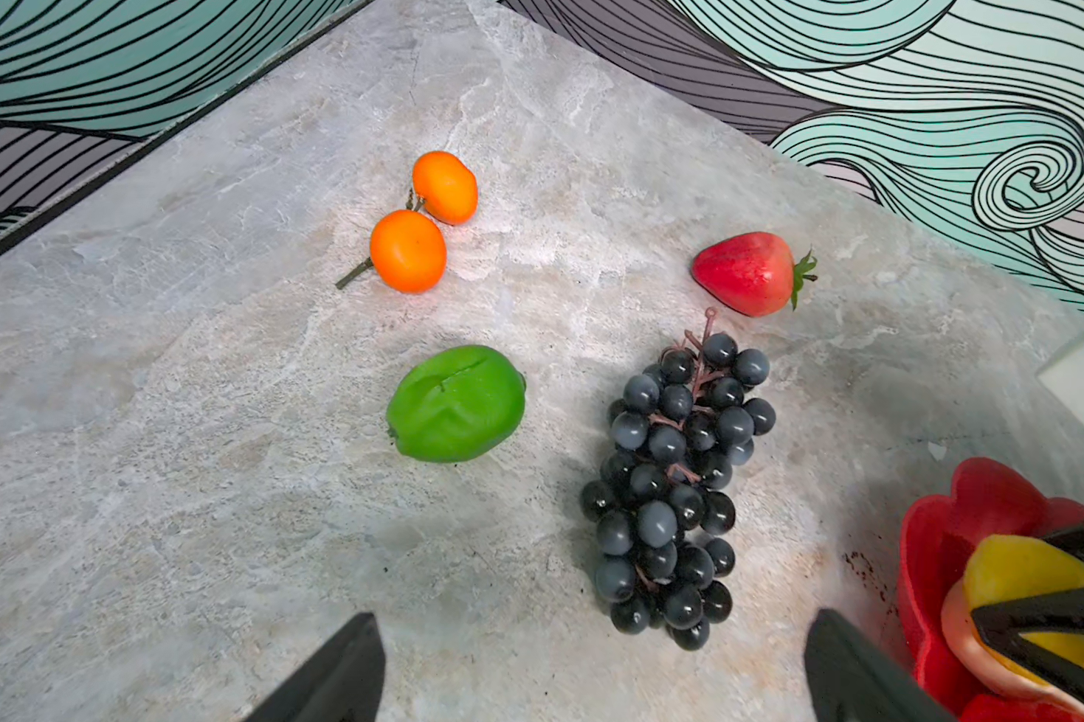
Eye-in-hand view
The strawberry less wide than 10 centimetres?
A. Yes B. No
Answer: A. Yes
